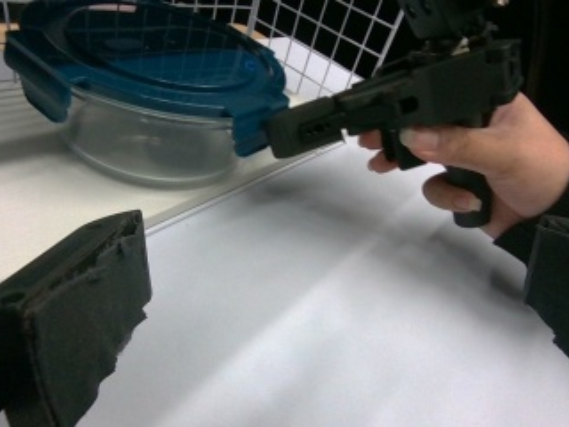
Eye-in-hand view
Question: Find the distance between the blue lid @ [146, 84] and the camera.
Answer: Around 20.2 cm

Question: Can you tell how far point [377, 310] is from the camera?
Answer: Around 23.6 cm

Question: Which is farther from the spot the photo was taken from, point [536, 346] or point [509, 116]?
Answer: Point [536, 346]

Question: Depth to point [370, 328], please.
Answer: Around 22.3 cm

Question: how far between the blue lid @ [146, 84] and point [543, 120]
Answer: Around 22.0 cm

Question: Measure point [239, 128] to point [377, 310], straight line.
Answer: Around 13.6 cm

